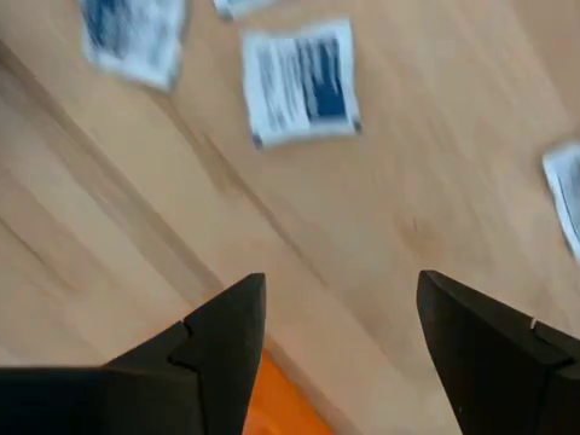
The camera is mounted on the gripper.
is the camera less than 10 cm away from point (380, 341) No.
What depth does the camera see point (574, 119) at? Approximately 17.5 cm.
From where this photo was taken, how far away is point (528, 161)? Approximately 18.3 cm.
